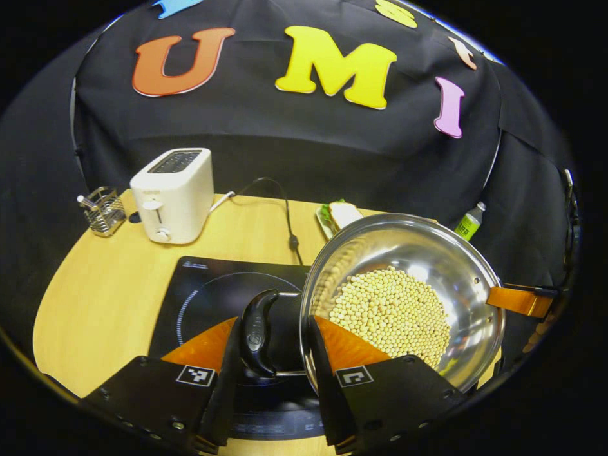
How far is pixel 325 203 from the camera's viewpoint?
69.3 cm

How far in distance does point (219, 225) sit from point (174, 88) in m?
0.476

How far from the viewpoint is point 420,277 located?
247 mm

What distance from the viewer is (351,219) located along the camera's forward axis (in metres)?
0.506

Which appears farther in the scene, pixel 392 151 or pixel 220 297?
pixel 392 151

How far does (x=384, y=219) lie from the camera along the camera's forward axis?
0.226m

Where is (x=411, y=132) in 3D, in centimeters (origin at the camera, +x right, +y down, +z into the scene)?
(36.1, -35.1, 54.1)

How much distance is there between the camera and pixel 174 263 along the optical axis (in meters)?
0.318

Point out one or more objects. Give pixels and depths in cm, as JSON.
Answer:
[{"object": "glossy black induction cooktop", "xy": [207, 286], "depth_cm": 26.9}, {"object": "shiny steel pot", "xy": [451, 266], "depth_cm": 23.4}]

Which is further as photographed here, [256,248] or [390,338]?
[256,248]

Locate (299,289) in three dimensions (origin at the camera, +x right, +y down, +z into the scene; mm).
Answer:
(-5, 107, 303)

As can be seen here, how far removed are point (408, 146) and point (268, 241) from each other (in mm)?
566

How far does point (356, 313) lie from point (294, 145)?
0.517m

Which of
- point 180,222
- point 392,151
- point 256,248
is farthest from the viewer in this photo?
point 392,151

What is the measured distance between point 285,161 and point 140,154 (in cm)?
47.0

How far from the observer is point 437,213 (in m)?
0.761

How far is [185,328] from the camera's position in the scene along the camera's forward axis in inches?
8.01

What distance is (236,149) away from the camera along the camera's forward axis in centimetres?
52.5
